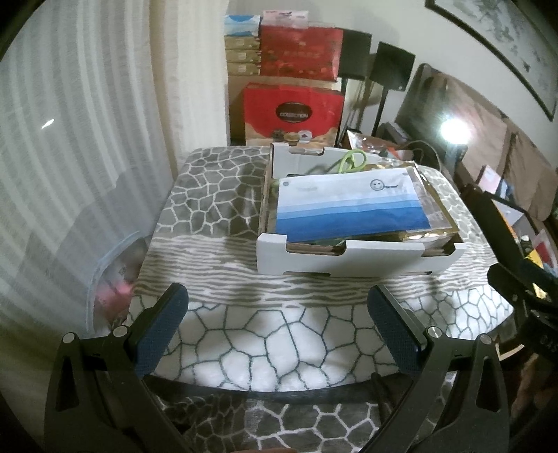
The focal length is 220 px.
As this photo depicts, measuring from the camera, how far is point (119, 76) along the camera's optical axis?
0.750 feet

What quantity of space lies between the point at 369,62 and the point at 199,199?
3.326 ft

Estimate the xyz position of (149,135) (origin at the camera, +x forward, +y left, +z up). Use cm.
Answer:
(35.5, 25.6, 18.4)

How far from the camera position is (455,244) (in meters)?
0.19

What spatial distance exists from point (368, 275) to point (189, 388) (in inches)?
8.83

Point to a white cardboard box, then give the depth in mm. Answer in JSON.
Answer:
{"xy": [348, 259], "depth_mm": 200}

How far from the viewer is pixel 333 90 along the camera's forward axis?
618 millimetres

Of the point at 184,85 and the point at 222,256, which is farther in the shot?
the point at 184,85

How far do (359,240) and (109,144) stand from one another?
45.2 cm

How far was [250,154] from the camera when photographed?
39.4 cm

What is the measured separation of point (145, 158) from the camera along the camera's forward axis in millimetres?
382

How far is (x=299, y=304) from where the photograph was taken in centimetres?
21.3

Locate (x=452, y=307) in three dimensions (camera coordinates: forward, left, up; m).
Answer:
(0.199, -0.232, -0.106)

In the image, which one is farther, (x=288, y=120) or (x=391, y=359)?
(x=288, y=120)

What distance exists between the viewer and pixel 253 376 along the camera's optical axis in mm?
161

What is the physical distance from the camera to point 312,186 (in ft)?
0.86

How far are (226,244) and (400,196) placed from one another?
219 millimetres

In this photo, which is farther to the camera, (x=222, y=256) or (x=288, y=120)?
(x=288, y=120)

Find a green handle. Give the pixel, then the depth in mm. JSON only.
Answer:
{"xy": [352, 162], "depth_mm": 287}

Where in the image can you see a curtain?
(70, 139)
